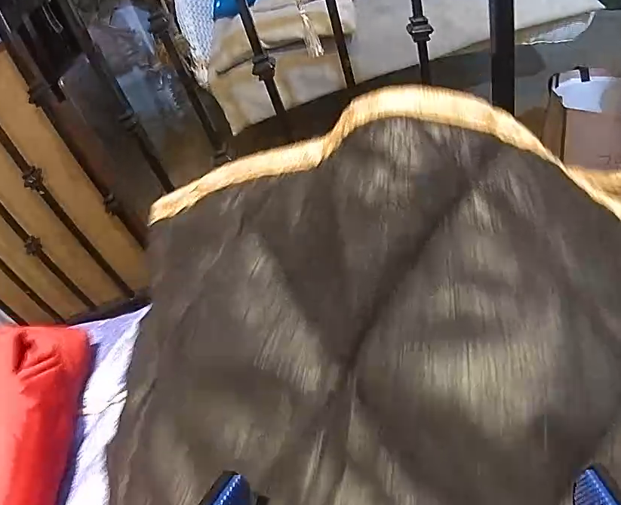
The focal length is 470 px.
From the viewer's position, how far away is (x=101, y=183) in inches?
31.36

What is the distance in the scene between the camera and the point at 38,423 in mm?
284

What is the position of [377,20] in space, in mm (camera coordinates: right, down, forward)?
(143, -626, 1118)

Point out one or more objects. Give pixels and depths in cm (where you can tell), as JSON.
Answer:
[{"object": "black quilted jacket", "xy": [454, 349]}, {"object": "paper bag", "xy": [605, 115], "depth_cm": 75.6}, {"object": "black iron railing", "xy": [262, 68], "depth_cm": 68.0}]

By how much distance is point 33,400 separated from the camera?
0.286m

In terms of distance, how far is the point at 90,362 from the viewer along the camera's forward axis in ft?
1.145

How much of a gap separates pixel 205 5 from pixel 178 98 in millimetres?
705

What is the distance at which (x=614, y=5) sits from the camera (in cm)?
171.4

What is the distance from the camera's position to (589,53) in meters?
1.450

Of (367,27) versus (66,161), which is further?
(367,27)

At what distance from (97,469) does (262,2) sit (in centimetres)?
126.7

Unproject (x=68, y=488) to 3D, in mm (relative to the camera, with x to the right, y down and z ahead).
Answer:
(-189, 157, 276)

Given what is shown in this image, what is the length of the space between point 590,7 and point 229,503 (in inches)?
56.44

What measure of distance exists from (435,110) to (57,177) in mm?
786

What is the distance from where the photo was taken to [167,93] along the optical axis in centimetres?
193.6

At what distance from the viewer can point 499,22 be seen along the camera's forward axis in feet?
1.983
